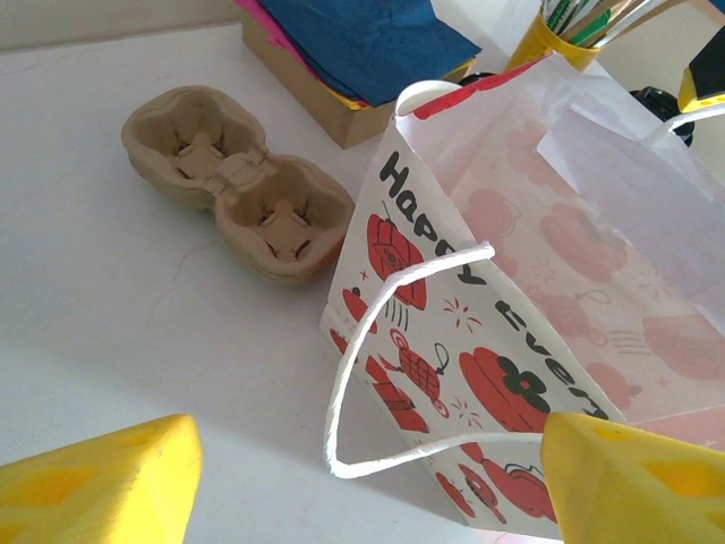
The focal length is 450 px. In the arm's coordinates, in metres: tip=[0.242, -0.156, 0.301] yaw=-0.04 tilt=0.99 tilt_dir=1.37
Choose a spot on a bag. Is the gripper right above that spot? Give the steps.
Bag: at (590, 317)
Where the gripper would land: (282, 499)
Gap right in the image ≈ 0.189 m
Gap up in the image ≈ 0.105 m
Image right, in the arm's axes = (cos(yaw), sin(yaw)) = (cos(-0.04), sin(-0.04)) = (0.999, -0.040)
Image up, in the arm's axes = (-sin(yaw), cos(yaw)) = (0.040, 0.999)
Move = gap right · image right + gap up · image up = 0.189 · (0.999, -0.040) + 0.105 · (0.040, 0.999) = (0.193, 0.097) m
Target = tip + move = (0.242, -0.156) + (0.193, 0.097) = (0.435, -0.059) m
Distance to move = √(0.193² + 0.097²) = 0.216 m
Lined up (within 0.02 m)? 0.216 ≥ 0.02, so no
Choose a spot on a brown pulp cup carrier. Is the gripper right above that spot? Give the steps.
Brown pulp cup carrier: at (195, 144)
Where the gripper would land: (282, 499)
Gap right in the image ≈ -0.111 m
Gap up in the image ≈ 0.304 m
Image right, in the arm's axes = (cos(yaw), sin(yaw)) = (cos(-0.04), sin(-0.04)) = (0.999, -0.040)
Image up, in the arm's axes = (-sin(yaw), cos(yaw)) = (0.040, 0.999)
Move = gap right · image right + gap up · image up = -0.111 · (0.999, -0.040) + 0.304 · (0.040, 0.999) = (-0.099, 0.308) m
Target = tip + move = (0.242, -0.156) + (-0.099, 0.308) = (0.143, 0.152) m
Distance to move = √((-0.099)² + 0.308²) = 0.324 m
Lined up (within 0.02 m)? 0.324 ≥ 0.02, so no
